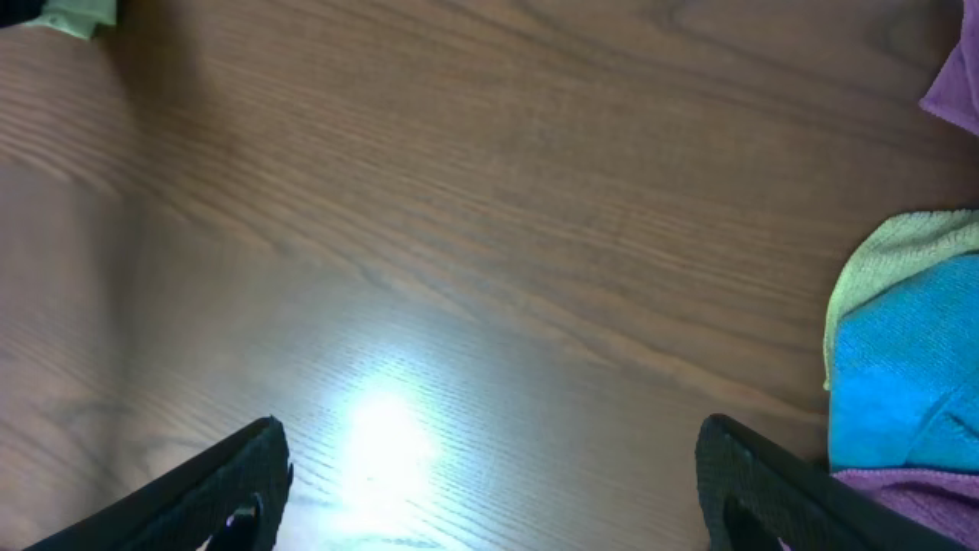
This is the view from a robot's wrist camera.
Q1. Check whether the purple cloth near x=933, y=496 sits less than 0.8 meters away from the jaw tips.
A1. Yes

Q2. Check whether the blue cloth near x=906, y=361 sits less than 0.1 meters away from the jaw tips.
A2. No

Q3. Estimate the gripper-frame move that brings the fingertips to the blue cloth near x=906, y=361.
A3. Right: 0.229 meters, down: 0.084 meters and forward: 0.154 meters

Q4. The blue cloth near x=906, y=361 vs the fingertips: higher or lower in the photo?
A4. Higher

